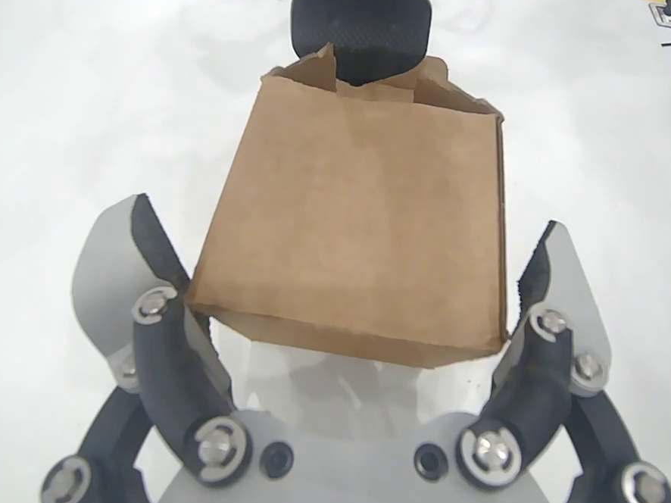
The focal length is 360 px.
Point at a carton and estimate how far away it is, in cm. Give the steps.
Location: (365, 225)
Opposite edges: (227, 177), (504, 223)
Size in the image = √((504 − 227)² + (223 − 177)²) = 281 px
True size ≈ 8.4 cm
Distance from the camera = focal length × true size / size in the image = 360 × 8.4 / 281 = 10.8 cm
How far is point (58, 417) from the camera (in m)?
0.14
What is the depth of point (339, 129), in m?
0.12
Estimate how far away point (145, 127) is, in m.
0.21
